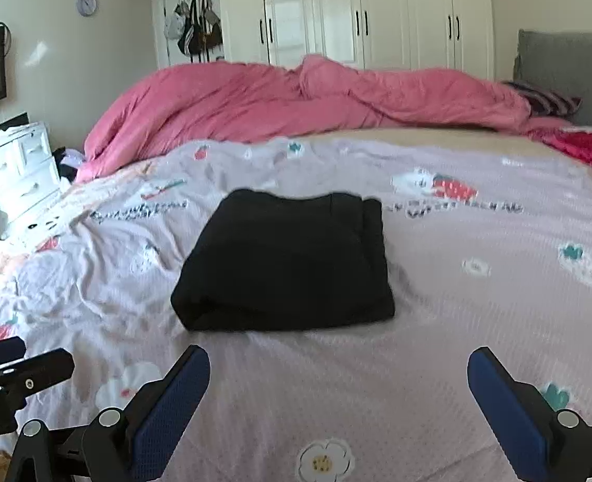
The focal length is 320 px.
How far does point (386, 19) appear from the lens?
2.149m

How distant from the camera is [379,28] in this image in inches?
86.67

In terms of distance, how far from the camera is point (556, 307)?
0.232 meters

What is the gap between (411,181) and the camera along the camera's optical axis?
1.840 feet

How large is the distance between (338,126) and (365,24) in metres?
1.824

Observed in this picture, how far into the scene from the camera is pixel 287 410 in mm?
197

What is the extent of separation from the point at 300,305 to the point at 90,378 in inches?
8.45

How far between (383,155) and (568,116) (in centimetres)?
122.1

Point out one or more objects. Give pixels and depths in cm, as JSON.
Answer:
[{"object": "bunched pink duvet", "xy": [288, 100], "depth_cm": 123.5}, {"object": "sheet", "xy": [497, 293], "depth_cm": 26.8}, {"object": "folded black garment", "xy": [285, 262], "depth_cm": 27.8}]

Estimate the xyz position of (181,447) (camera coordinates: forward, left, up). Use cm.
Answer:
(17.9, 8.4, -13.9)

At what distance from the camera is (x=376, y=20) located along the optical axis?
2164 mm

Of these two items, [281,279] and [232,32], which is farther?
[232,32]

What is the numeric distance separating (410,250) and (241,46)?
273.9cm

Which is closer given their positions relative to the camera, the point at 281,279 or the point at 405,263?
the point at 281,279

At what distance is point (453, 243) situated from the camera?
1.175ft

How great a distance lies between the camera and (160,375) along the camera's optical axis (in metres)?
0.237

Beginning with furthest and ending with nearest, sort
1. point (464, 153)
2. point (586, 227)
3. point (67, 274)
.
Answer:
point (464, 153), point (67, 274), point (586, 227)

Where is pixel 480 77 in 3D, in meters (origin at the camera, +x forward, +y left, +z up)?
(2.257, -1.590, 1.520)
